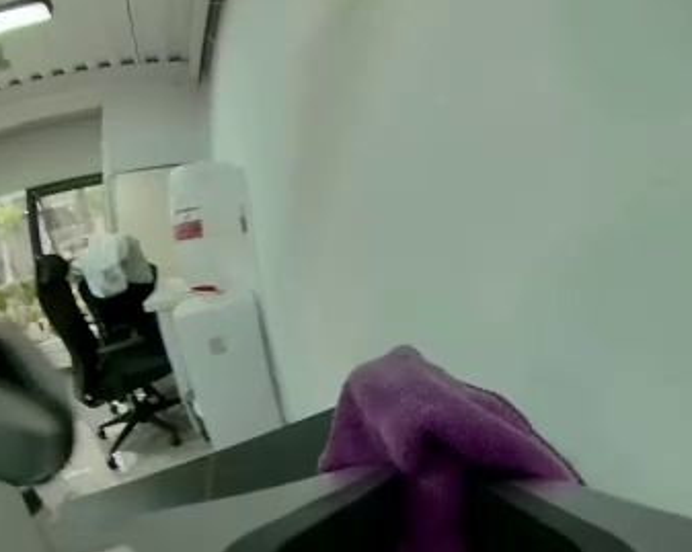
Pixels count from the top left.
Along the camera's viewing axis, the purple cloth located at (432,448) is 9.3 cm out.
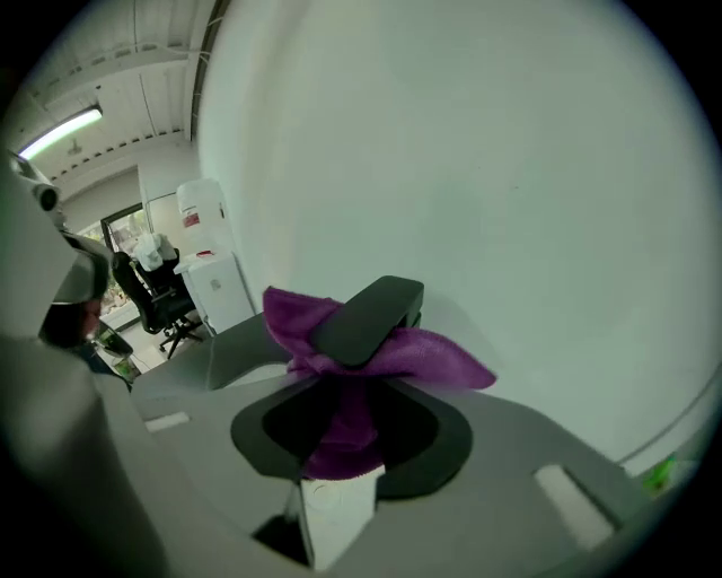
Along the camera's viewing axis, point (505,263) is 11.2 cm out.
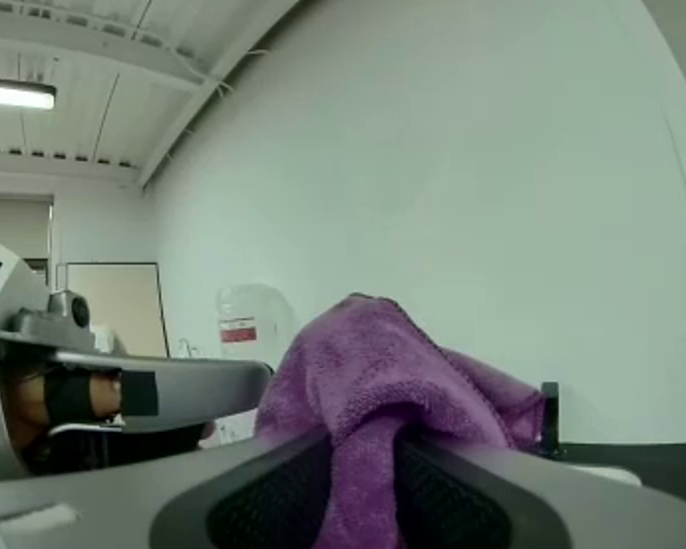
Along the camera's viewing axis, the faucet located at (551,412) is 59.0 cm out.
